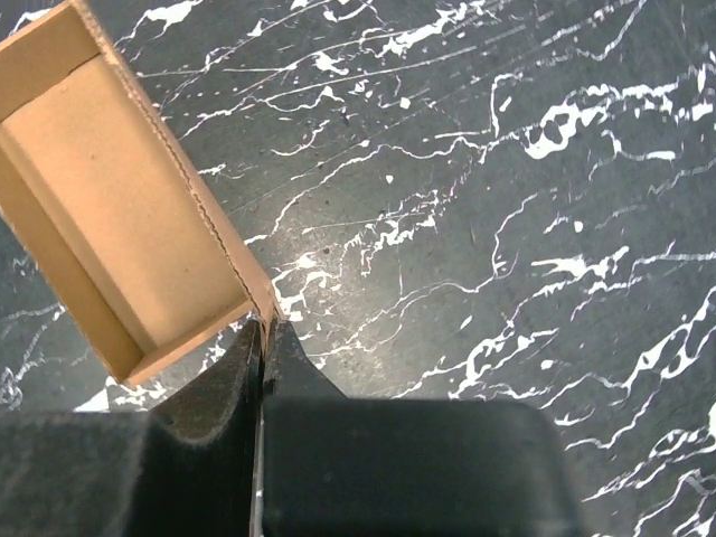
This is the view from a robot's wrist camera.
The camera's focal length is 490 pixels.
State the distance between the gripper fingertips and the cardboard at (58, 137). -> ~0.221 m
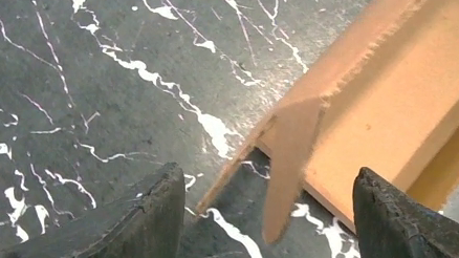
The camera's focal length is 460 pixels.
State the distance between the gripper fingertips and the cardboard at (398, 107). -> ~0.158 m
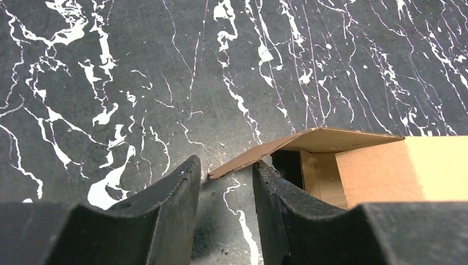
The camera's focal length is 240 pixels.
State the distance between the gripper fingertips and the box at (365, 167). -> ~0.087 m
